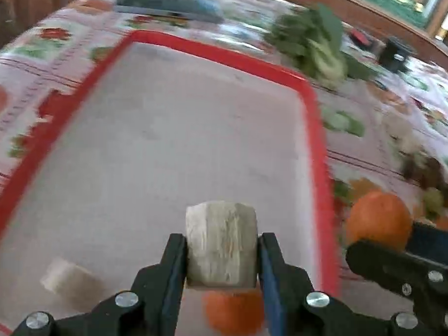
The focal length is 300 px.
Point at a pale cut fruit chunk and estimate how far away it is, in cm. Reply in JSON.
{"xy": [220, 229], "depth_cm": 10.9}
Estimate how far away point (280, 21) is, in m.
0.443
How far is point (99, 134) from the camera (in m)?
0.219
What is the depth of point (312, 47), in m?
0.373
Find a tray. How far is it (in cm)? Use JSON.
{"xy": [176, 124], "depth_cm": 25.0}
